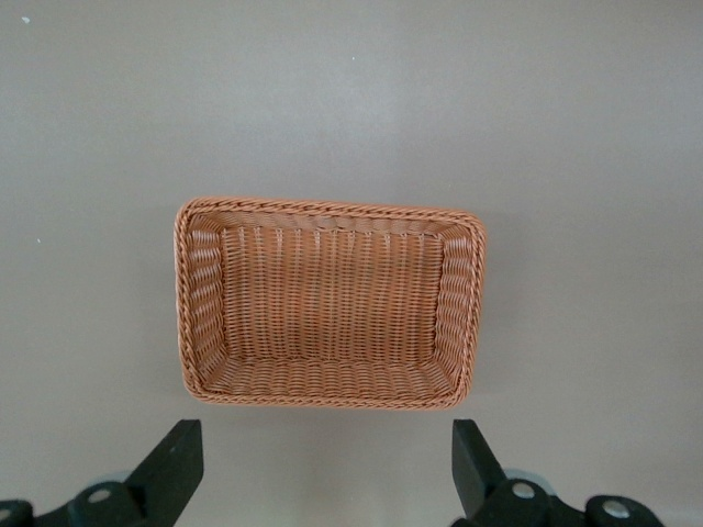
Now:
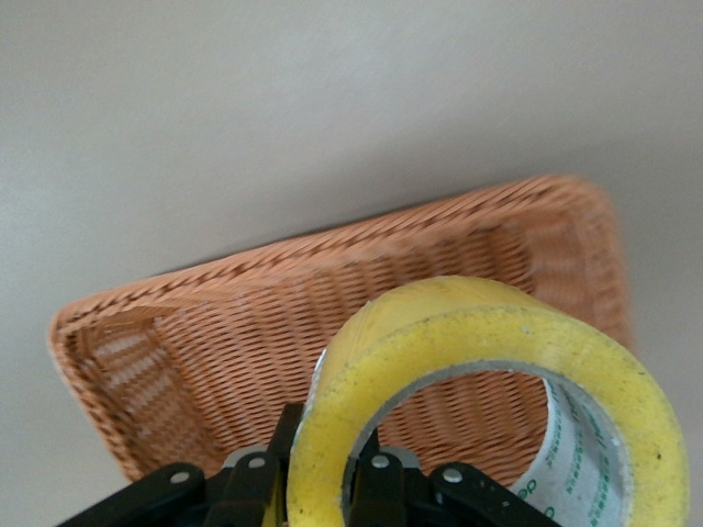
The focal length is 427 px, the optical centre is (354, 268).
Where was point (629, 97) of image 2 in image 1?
[506, 194]
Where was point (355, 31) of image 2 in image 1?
[393, 118]
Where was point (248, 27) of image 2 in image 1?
[343, 96]
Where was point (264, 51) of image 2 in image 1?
[347, 110]
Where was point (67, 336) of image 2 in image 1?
[190, 214]
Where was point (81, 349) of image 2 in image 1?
[190, 226]
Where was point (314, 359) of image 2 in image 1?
[309, 283]
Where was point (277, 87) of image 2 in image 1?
[346, 129]
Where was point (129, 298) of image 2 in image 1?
[238, 204]
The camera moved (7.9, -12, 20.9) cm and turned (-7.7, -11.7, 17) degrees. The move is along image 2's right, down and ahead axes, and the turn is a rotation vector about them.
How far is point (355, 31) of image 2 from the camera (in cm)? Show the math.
Match in image 1: (393, 118)
Lens distortion: small
Corrected for the turn = (393, 118) rotated by (7.7, 11.7, -17) degrees = (428, 26)
Disparity in x = 428 - 355 = 73 px
Pixels from centre = 428 - 354 = 74 px
Depth = (focal length * move right - pixels from centre * move ahead) / disparity = (427 * 7.9 - 74 * 20.9) / 73 = (3373.3 - 1546.6) / 73 = 1826.7 / 73 = 25.0 cm
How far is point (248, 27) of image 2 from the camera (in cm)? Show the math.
Match in image 1: (343, 96)
Lens distortion: small
Corrected for the turn = (343, 96) rotated by (7.7, 11.7, -17) degrees = (369, 23)
Disparity in x = 369 - 248 = 121 px
Pixels from centre = 369 - 354 = 15 px
Depth = (focal length * move right - pixels from centre * move ahead) / disparity = (427 * 7.9 - 15 * 20.9) / 121 = (3373.3 - 313.5) / 121 = 3059.8 / 121 = 25.3 cm
